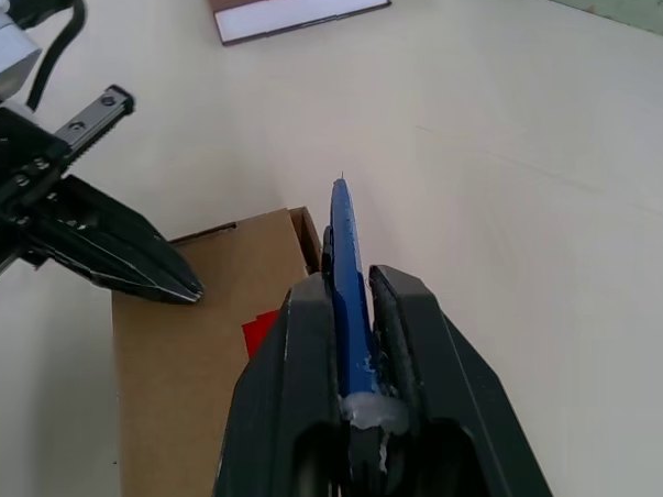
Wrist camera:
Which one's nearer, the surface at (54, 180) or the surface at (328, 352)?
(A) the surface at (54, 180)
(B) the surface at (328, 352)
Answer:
B
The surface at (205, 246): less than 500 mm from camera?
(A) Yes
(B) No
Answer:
A
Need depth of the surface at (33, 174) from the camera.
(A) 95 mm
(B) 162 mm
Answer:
B
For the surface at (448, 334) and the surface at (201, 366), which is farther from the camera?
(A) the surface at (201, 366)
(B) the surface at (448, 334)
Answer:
A
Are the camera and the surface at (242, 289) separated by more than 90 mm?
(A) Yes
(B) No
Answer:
A
